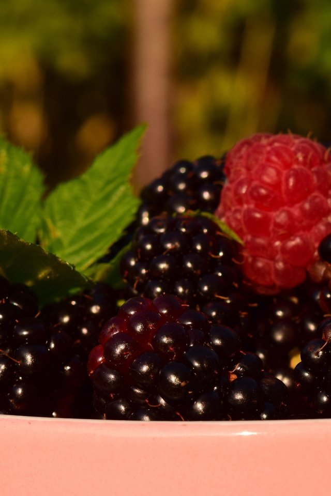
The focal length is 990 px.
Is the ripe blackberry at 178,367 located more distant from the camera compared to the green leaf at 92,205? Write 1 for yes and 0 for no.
0

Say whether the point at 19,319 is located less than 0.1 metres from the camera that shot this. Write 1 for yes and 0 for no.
0

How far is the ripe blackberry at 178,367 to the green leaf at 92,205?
My estimate is 5.8 centimetres.

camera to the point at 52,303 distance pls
Its depth is about 15.2 centimetres.

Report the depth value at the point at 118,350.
Estimated at 12.7 centimetres.

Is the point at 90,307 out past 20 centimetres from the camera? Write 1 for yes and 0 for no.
0

